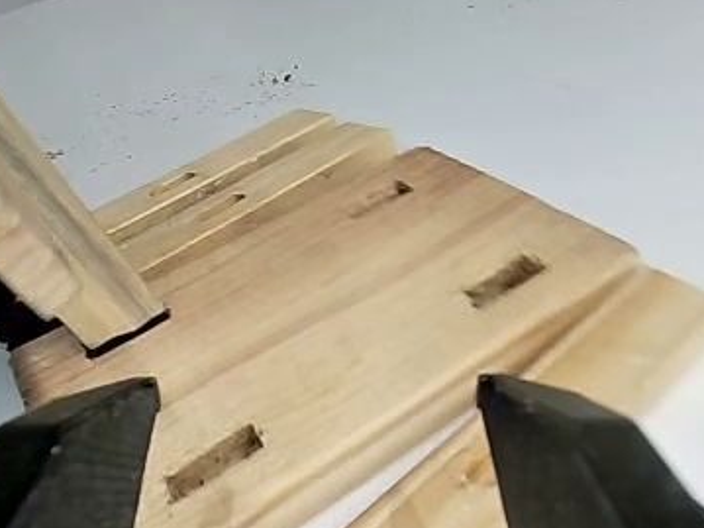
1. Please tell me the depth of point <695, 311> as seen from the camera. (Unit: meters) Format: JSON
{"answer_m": 0.211}
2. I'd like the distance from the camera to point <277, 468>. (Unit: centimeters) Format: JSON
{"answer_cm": 18.0}
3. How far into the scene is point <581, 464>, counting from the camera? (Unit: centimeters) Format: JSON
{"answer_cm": 6.6}
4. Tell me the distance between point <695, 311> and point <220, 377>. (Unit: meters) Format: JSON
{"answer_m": 0.171}
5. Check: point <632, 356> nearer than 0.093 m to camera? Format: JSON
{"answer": false}
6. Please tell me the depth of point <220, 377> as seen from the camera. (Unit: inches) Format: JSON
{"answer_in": 8.5}
